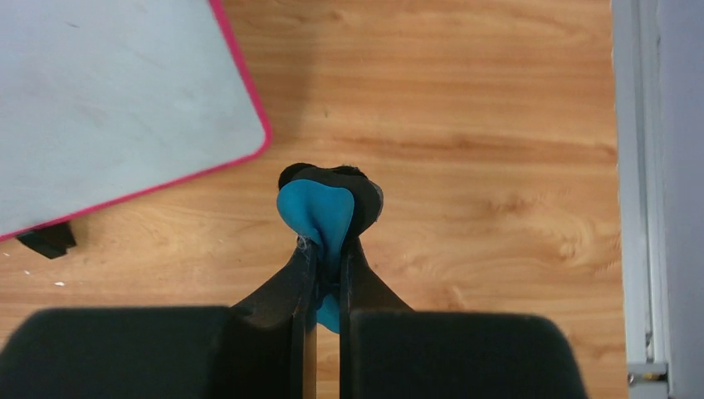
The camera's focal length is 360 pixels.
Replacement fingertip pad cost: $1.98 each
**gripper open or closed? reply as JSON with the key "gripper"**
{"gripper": "closed"}

**What depth would a depth sensor at the camera report for the surface at [418, 144] (cm)?**
Approx. 31.1 cm.

**Depth-wise, which is further back, the surface at [51, 103] or the surface at [472, 204]?**
The surface at [472, 204].

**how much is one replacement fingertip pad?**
$1.98

**Need depth of the surface at [75, 34] from the camera. In cm, please.**
Approx. 16.3 cm.

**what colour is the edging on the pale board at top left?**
bright pink

**If I'm looking through this camera, how far away is the blue cloth located at [320, 212] (cm)?**
Approx. 12.3 cm.

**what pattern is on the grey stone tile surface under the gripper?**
It isn't grey stone tile, it's a light brown surface with a wood grain pattern.

